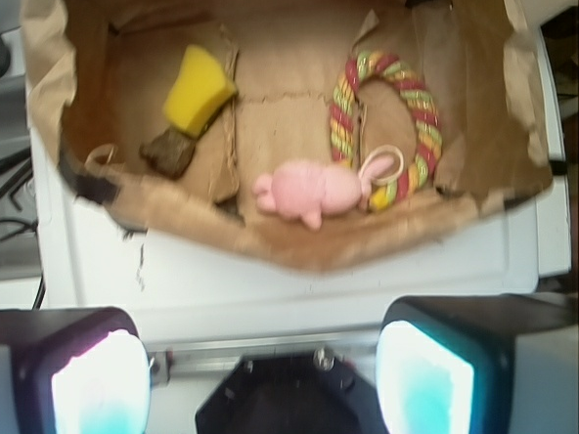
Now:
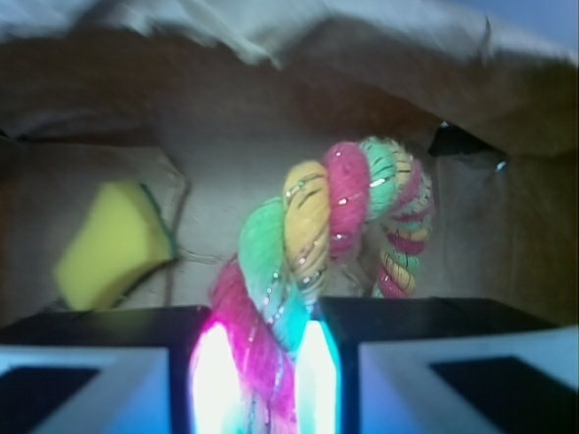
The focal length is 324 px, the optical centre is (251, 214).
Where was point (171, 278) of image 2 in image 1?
[235, 114]
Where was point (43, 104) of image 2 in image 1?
out of view
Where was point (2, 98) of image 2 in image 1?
out of view
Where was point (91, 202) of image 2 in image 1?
[173, 71]
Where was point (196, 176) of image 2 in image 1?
[242, 43]
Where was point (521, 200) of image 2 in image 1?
[464, 20]
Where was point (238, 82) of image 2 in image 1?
out of view
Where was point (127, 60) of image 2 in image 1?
out of view
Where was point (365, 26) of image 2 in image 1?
out of view
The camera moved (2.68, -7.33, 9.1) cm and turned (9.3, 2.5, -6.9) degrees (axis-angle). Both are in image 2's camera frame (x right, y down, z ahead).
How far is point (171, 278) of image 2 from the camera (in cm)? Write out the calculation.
Match in image 1: (235, 114)
Lens distortion: small
Corrected for the turn = (235, 114) rotated by (-9.3, -2.5, 6.9) degrees = (230, 167)
Disparity in y = 167 - 278 = -111 px
Pixels from centre = 167 - 214 = -47 px
Depth = (focal length * move down - pixels from centre * move ahead) / disparity = (324 * (-7.33) - (-47) * 9.1) / (-111) = (-2374.92 - (-427.7)) / (-111) = -1947.22 / (-111) = 17.5 cm
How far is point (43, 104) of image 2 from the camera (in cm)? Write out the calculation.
Match in image 1: out of view, so can't triangulate
Depth by eye ≈ 14.7 cm
